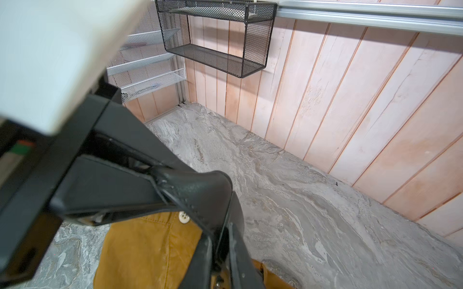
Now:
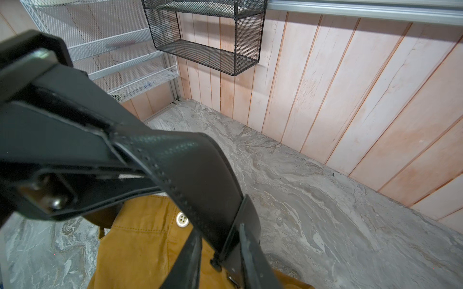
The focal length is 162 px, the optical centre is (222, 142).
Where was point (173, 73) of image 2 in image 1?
[180, 76]
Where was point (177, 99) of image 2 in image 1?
[183, 102]
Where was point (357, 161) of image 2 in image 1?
[361, 171]
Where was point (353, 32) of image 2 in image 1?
[359, 41]
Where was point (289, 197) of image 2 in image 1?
[291, 204]
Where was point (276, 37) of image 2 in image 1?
[283, 44]
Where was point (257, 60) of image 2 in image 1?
[264, 65]
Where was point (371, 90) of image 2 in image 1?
[376, 98]
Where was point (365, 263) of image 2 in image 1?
[370, 276]
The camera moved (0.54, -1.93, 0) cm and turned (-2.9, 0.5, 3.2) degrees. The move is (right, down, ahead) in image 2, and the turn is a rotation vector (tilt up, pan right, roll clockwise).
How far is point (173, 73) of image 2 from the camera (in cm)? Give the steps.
In image 1: (180, 76)
Lens distortion: small
Corrected for the turn = (180, 76) rotated by (2.9, -0.5, -3.2) degrees = (174, 69)
Shift in y = 69 - 73 = -4 px, too small to triangulate
Estimated depth ≈ 69.7 cm
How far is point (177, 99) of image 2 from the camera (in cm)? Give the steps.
In image 1: (183, 102)
Lens distortion: small
Corrected for the turn = (183, 102) rotated by (2.9, -0.5, -3.2) degrees = (179, 95)
Shift in y = 95 - 99 = -4 px, too small to triangulate
Estimated depth ≈ 84.2 cm
